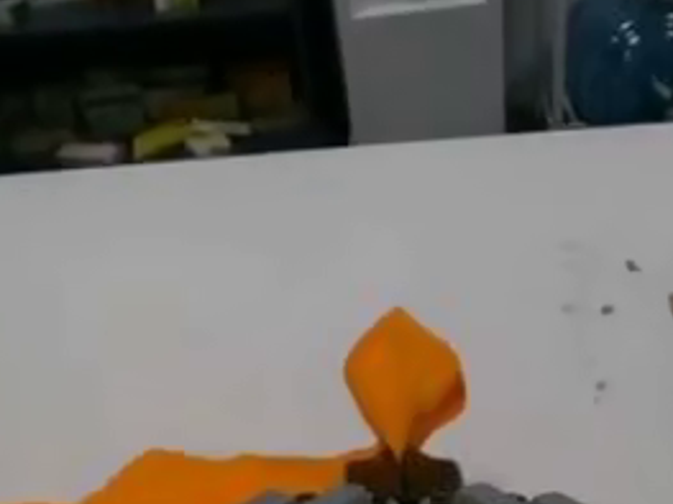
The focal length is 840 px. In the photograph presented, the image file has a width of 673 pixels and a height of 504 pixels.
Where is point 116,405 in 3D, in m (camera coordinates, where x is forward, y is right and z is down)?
(0.350, -0.092, 0.064)

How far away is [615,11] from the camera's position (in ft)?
5.09

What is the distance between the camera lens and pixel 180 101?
74.39 inches

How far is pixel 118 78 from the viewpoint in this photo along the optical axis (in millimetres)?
1910

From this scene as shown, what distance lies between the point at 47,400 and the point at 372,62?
1.27 metres

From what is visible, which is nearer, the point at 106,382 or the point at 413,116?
the point at 106,382

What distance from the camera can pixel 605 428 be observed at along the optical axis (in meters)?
0.30

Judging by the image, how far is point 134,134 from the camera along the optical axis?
6.160 feet

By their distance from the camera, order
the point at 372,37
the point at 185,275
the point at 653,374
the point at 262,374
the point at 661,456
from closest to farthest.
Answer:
the point at 661,456 < the point at 653,374 < the point at 262,374 < the point at 185,275 < the point at 372,37

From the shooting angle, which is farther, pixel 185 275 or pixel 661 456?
pixel 185 275

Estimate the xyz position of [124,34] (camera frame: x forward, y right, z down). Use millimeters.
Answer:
(1581, -396, -405)

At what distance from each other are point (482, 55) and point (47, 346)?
1.27m

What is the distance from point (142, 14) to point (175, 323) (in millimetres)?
1352

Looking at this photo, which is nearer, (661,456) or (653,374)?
(661,456)

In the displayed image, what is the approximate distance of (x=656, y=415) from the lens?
30.4 centimetres

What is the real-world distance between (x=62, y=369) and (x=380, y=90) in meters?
1.27

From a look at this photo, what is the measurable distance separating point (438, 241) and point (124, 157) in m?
1.51

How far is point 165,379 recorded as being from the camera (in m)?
0.36

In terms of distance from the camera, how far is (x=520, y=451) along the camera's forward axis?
30.0 cm

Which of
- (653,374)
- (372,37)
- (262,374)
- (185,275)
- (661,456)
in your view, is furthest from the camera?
(372,37)

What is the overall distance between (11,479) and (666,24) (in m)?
1.50

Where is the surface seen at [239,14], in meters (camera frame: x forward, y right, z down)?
(1.571, -0.181, -0.441)

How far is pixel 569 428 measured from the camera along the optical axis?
0.30 meters
